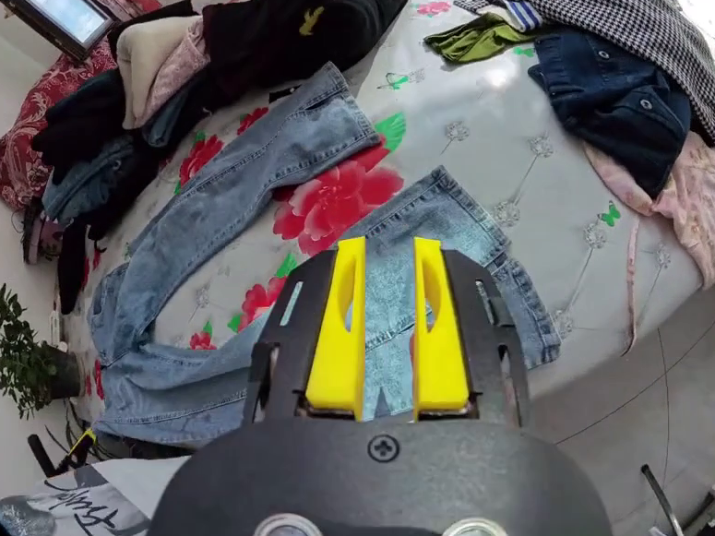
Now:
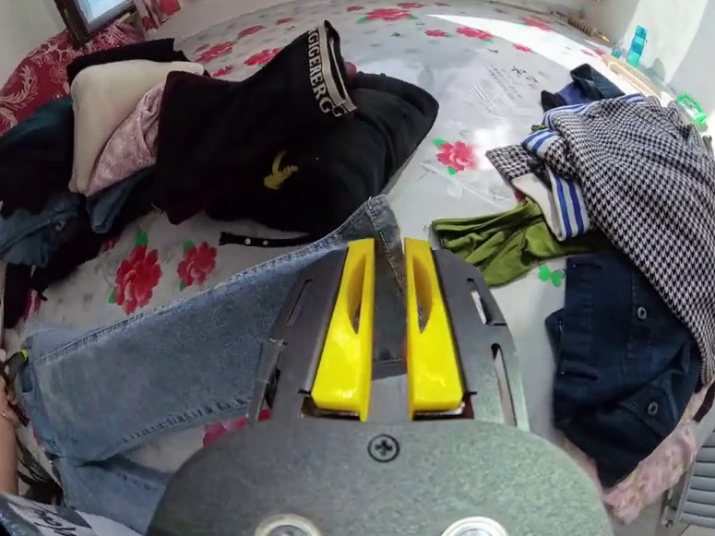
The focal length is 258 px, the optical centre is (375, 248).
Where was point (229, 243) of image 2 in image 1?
[277, 98]
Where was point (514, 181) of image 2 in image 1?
[478, 10]
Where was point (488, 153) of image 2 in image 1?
[455, 1]
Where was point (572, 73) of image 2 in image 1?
out of view
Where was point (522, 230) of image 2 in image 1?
[490, 28]
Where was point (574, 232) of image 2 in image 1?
[532, 26]
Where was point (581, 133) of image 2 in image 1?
out of view
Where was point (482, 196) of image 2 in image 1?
[456, 21]
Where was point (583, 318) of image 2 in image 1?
[556, 64]
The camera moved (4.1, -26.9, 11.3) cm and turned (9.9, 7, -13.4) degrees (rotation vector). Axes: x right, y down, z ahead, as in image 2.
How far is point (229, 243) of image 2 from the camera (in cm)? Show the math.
In image 1: (277, 98)
Lens distortion: too large to triangulate
Estimated depth ≈ 38.1 cm
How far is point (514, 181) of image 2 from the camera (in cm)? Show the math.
In image 1: (478, 10)
Lens distortion: too large to triangulate
Estimated depth ≈ 39.3 cm
